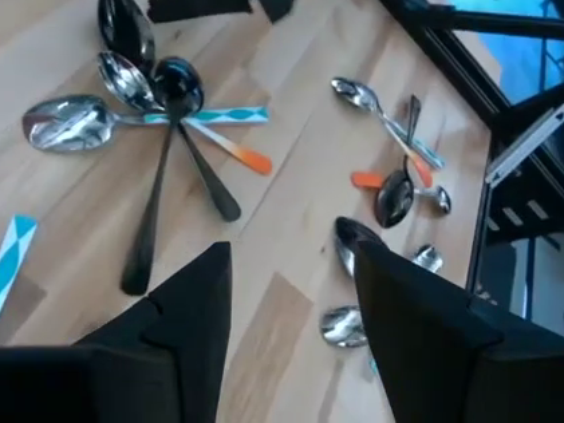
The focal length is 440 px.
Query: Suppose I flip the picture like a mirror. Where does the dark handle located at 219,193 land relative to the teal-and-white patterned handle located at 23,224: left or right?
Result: Left
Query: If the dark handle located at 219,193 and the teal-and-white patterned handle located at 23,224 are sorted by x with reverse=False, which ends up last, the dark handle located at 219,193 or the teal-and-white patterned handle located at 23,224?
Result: The dark handle
